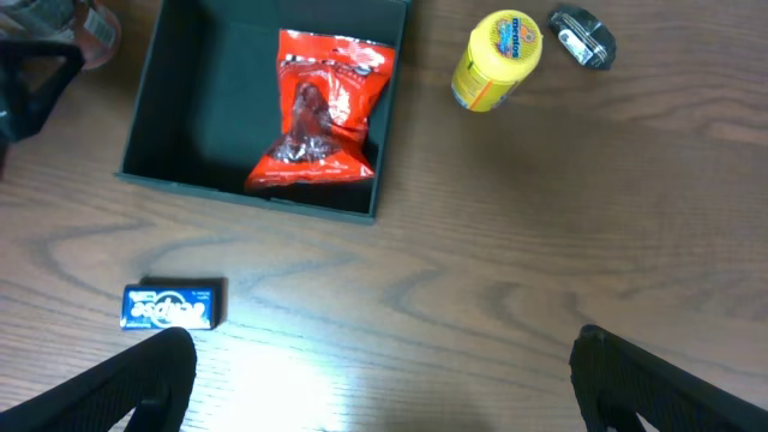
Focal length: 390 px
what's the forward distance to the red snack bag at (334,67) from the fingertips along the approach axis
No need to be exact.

29 centimetres.

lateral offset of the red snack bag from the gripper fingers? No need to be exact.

Left: 4 centimetres.

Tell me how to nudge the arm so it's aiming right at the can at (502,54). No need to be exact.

Right: 9 centimetres and up: 6 centimetres.

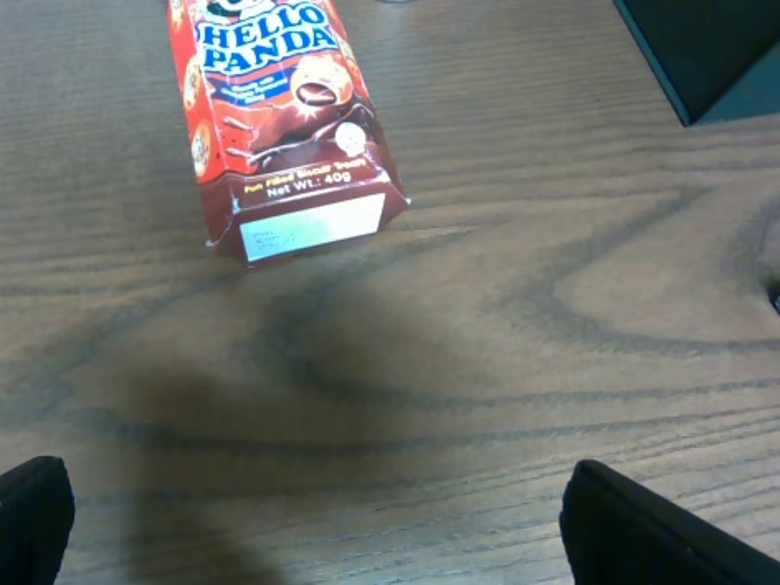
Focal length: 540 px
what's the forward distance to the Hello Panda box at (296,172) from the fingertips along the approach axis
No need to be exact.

12 centimetres.

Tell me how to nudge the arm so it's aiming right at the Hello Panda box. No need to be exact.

Left: 0 centimetres and up: 3 centimetres.

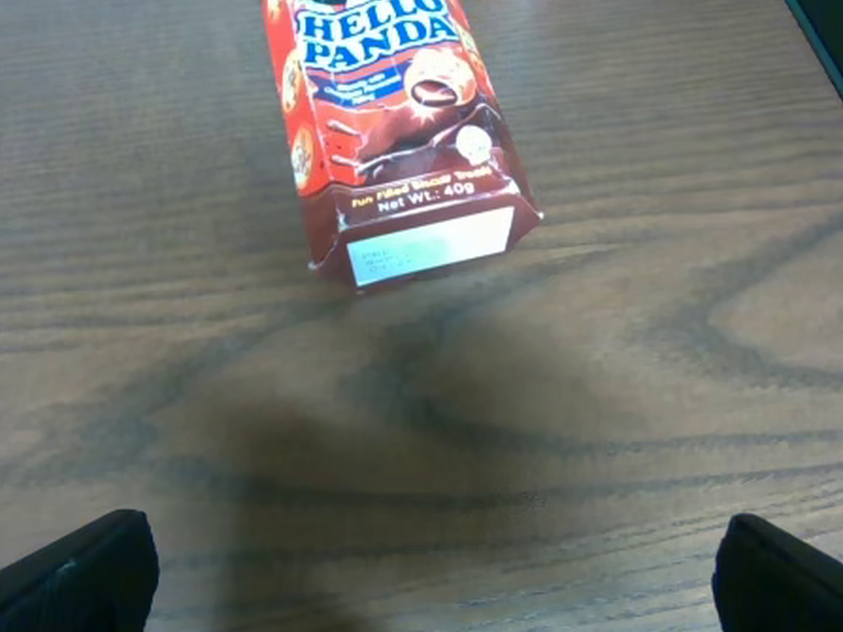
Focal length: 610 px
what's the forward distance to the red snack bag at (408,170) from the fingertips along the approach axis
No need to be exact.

12 centimetres.

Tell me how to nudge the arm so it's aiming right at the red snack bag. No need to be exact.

Left: 1 centimetre and up: 3 centimetres.

